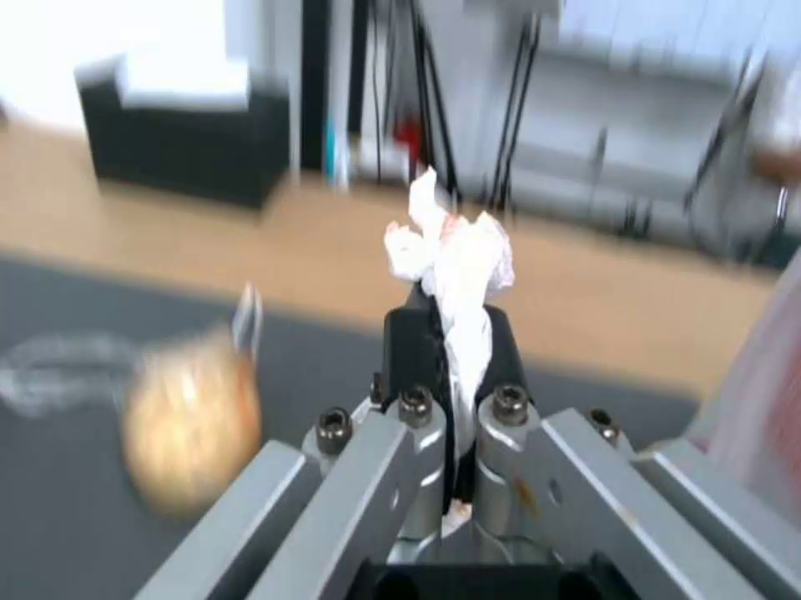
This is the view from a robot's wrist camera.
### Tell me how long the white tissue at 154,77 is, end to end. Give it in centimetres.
approximately 13.6 centimeters

